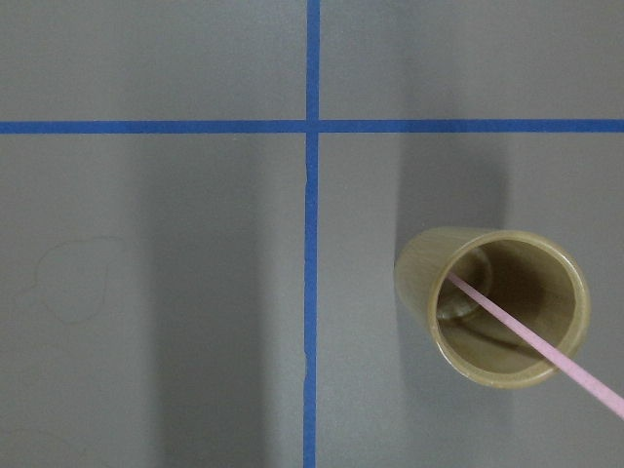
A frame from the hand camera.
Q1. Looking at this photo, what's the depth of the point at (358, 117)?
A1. Approx. 356 millimeters.

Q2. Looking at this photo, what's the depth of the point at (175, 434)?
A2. Approx. 374 millimeters.

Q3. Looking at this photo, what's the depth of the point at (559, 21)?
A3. Approx. 347 millimeters.

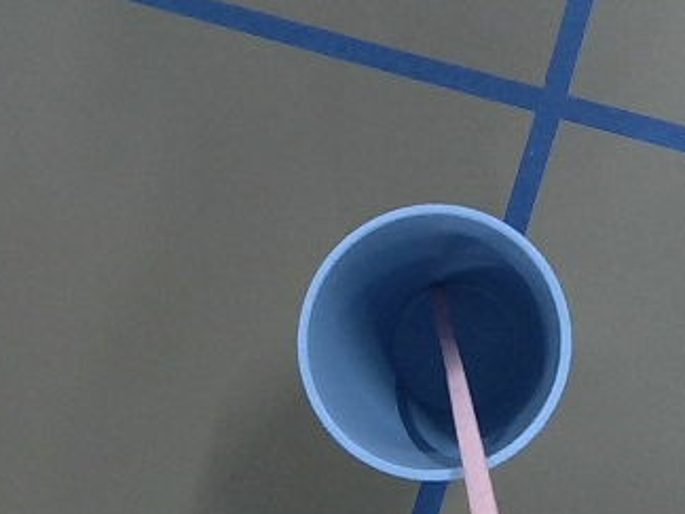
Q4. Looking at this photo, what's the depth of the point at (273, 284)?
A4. Approx. 399 millimeters.

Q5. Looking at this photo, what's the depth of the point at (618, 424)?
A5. Approx. 370 millimeters.

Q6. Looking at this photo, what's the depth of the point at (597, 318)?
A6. Approx. 375 millimeters.

